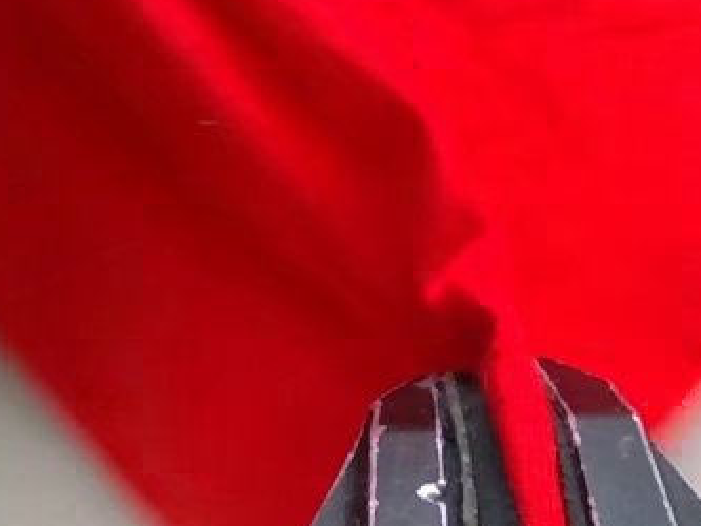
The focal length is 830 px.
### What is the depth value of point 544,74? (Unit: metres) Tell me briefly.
Point 544,74 sits 0.137 m from the camera.

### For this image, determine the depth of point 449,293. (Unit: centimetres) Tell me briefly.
Along the camera's viewing axis, point 449,293 is 8.7 cm out.

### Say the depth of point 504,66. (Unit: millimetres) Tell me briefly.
Point 504,66 lies at roughly 136 mm from the camera.

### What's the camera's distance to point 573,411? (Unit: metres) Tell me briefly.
Point 573,411 sits 0.073 m from the camera.

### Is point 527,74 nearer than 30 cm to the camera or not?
yes

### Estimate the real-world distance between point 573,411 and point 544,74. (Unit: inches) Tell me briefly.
Measured point to point, point 573,411 and point 544,74 are 3.1 in apart.

